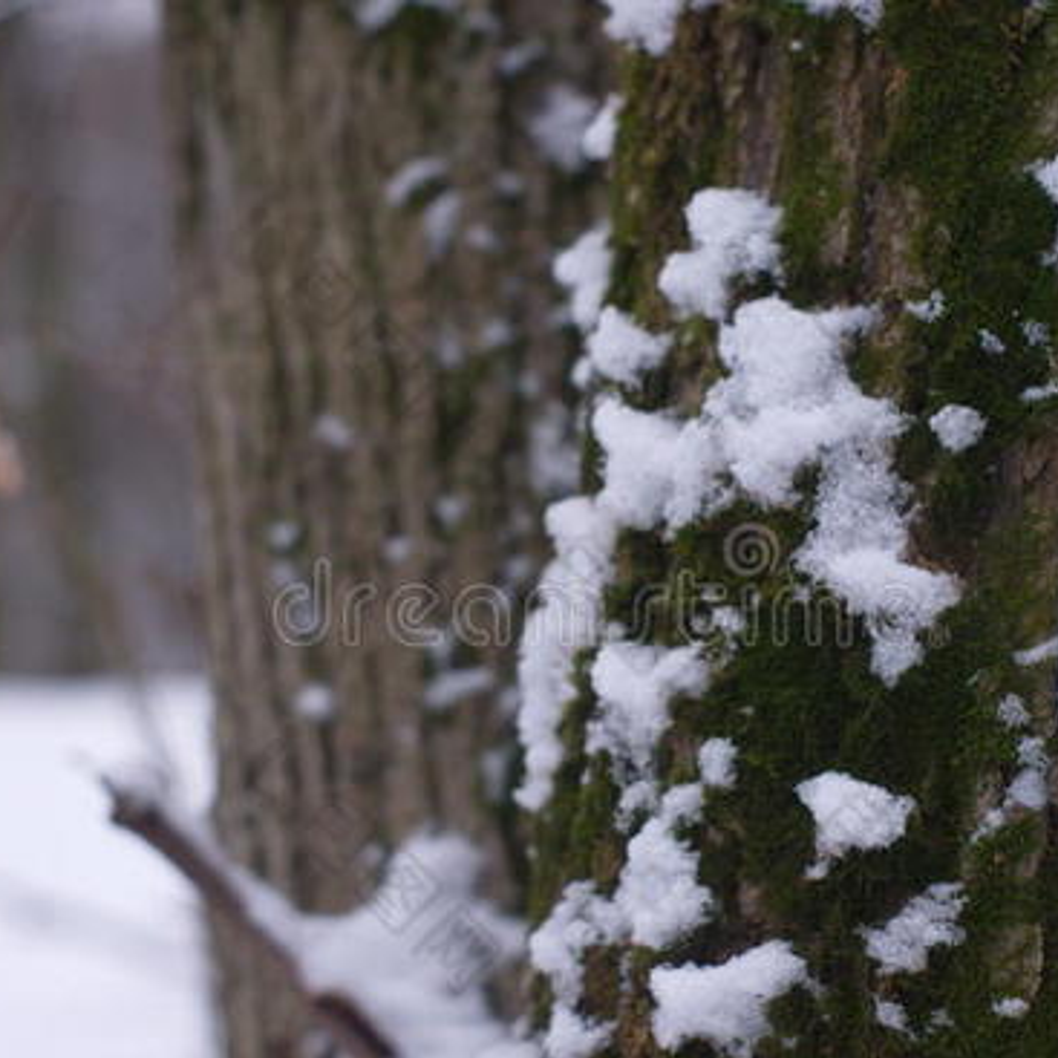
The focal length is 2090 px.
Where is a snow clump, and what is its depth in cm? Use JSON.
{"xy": [725, 998], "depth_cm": 60.9}
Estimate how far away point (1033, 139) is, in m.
0.595
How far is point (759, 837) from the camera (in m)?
0.618
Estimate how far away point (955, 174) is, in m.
0.601
